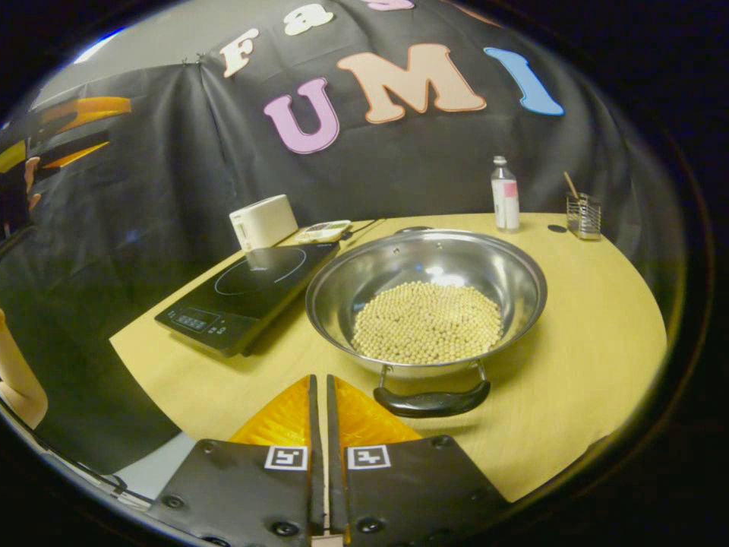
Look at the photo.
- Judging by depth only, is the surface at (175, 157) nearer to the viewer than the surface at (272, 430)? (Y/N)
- N
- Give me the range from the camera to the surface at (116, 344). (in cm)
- About 33.7 centimetres
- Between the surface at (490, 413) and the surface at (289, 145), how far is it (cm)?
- About 94.1 centimetres
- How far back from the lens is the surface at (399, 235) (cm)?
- About 37.1 centimetres
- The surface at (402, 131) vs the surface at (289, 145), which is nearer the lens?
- The surface at (402, 131)
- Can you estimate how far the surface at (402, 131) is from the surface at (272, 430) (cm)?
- About 76.6 centimetres
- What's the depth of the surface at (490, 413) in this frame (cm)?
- About 16.0 centimetres
